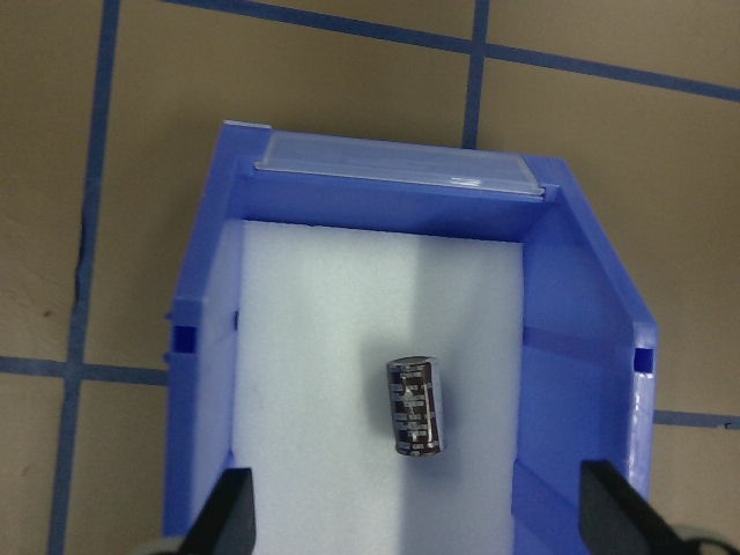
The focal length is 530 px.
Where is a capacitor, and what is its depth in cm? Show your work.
Position in the image: (414, 390)
Edges: (411, 356), (420, 456)
Size in pixels = sqrt((420 - 411)^2 + (456 - 356)^2) = 100 px
True size ≈ 5.7 cm
Depth = focal length * true size / size in pixels = 530 * 5.7 / 100 = 30.2 cm
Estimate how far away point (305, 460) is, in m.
0.32
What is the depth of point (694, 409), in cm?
38.6
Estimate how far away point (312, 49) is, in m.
0.35
